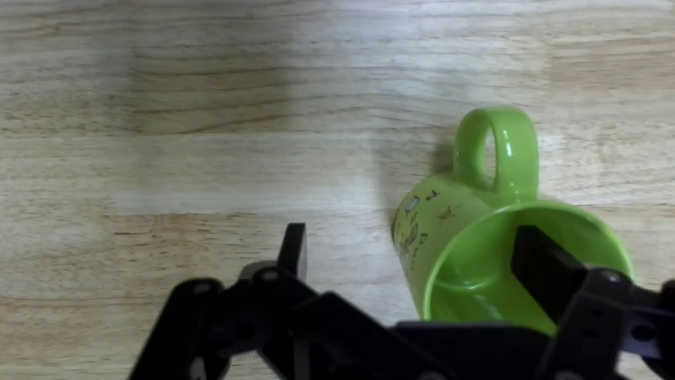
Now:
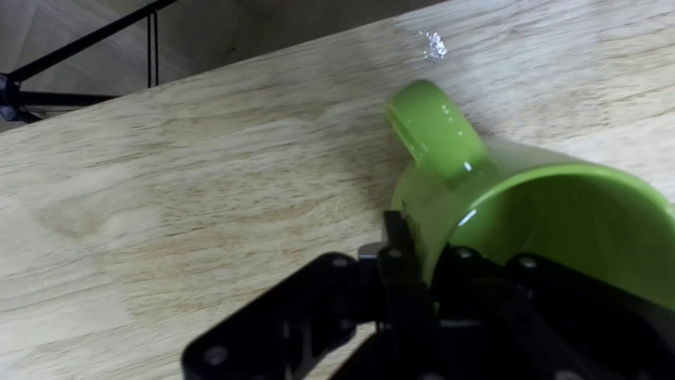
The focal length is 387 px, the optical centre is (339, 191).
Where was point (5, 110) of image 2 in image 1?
out of view
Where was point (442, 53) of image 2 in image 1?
out of view
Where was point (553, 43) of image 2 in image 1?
[93, 46]
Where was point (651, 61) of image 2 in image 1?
[176, 83]
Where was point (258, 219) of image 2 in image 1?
out of view
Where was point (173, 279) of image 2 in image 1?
out of view
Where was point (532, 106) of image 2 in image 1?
[75, 99]
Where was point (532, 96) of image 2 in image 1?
[75, 90]
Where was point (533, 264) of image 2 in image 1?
on the gripper
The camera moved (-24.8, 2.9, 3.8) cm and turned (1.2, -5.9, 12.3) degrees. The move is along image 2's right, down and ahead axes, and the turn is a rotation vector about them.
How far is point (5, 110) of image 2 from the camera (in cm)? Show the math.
Match in image 1: out of view, so can't triangulate
Depth ≈ 49.8 cm
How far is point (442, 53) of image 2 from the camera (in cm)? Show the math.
Match in image 1: out of view, so can't triangulate
Depth ≈ 21.0 cm
